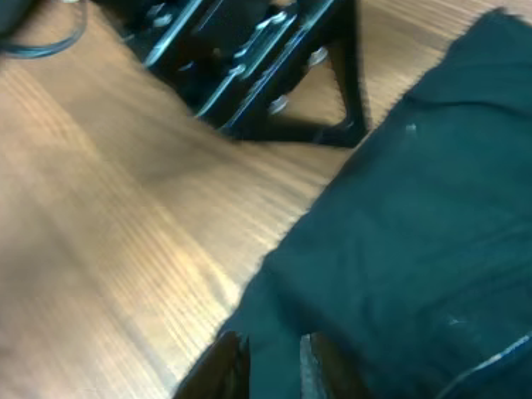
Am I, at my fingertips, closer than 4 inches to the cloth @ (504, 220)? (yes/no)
no

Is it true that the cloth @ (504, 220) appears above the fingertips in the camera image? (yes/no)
yes

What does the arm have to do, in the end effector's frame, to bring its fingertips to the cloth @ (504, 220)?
4.8 inches right, 1.8 inches down and 5.6 inches forward

